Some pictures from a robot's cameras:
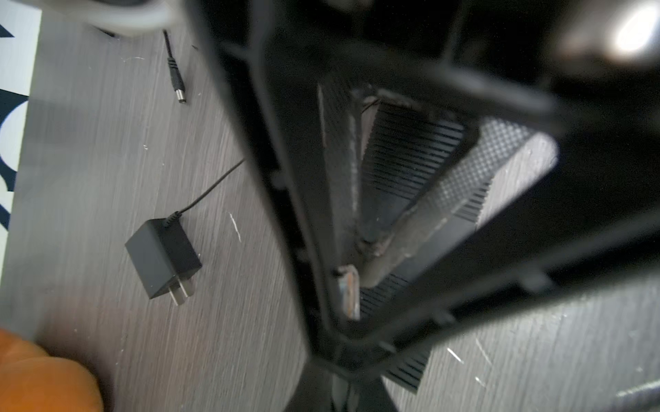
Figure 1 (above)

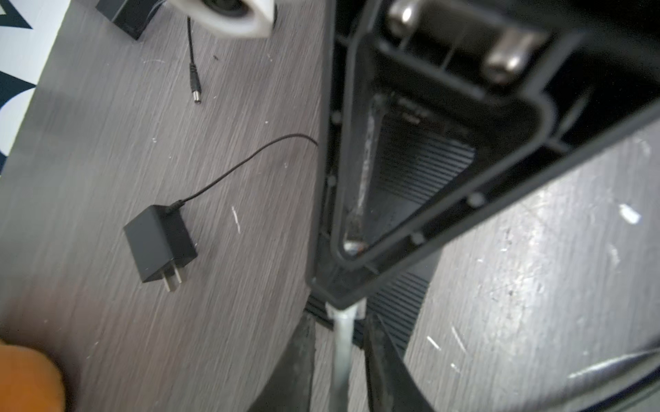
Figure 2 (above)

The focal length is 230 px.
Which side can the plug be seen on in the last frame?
Left.
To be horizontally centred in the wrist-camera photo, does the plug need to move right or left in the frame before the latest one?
Right.
